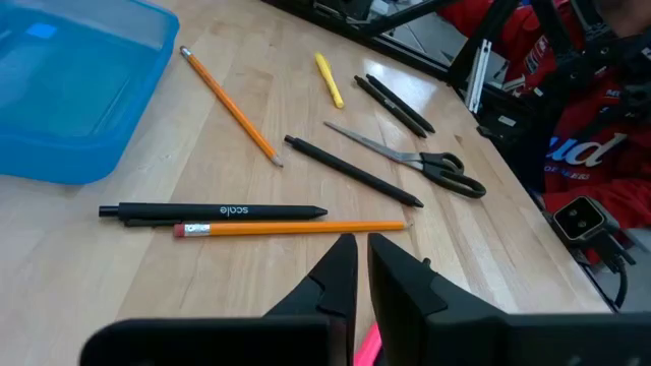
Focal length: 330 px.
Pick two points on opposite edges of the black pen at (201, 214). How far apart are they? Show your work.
True span ≈ 14.1 cm
Edge pixels: (99, 214), (326, 214)
Span in pixels = 326 - 99 = 227 px
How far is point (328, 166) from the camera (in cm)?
30.1
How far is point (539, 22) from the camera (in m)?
0.671
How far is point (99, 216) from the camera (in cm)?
17.4
